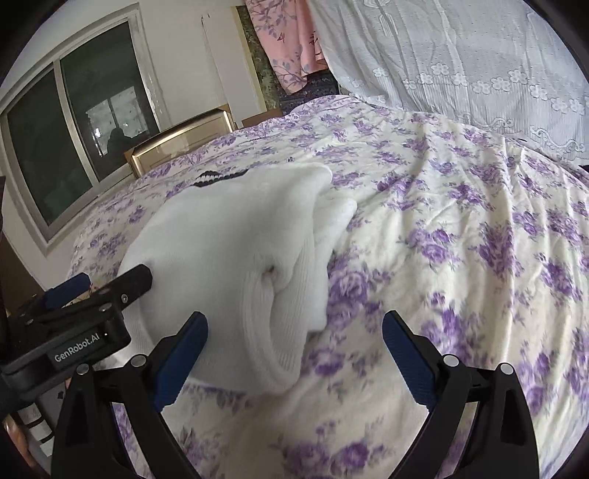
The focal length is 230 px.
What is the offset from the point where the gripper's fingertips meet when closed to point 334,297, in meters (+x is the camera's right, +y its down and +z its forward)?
(0.026, -0.004, 0.023)

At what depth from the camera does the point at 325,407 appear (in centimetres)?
9.9

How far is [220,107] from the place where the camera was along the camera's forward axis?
1.079 meters

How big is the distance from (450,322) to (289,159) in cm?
33.8

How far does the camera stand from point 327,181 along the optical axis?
0.205 metres

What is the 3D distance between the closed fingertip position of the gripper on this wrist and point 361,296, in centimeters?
4.9

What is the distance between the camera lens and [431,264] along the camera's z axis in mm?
147

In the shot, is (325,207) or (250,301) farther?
(325,207)

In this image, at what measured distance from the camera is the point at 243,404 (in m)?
0.109

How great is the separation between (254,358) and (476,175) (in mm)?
333

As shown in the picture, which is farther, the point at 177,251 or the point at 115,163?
the point at 115,163

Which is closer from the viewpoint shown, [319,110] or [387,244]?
[387,244]

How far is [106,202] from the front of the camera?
47.0 centimetres

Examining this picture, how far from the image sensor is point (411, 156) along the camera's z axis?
1.014 feet

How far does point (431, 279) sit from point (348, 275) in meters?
0.062

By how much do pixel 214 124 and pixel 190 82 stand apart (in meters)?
0.328

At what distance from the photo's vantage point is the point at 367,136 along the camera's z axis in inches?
16.04

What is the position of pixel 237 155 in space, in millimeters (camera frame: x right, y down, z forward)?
(-128, -210, 459)

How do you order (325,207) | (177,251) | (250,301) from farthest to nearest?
(325,207) → (177,251) → (250,301)

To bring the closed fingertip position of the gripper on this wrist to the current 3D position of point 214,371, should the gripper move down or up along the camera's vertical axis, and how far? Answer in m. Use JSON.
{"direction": "down", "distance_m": 0.027}

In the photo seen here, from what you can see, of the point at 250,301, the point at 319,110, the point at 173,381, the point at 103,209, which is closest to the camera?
the point at 173,381

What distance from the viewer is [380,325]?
0.128 m

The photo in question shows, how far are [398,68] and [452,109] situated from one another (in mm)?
198

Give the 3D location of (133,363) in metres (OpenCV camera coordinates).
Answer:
(-0.061, 0.042, 0.060)

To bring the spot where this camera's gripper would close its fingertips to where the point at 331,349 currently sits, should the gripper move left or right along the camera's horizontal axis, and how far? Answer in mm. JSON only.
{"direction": "right", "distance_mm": 20}

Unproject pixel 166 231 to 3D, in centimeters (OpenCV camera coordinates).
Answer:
(-10.8, -1.6, 16.7)

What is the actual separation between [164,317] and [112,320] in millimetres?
48
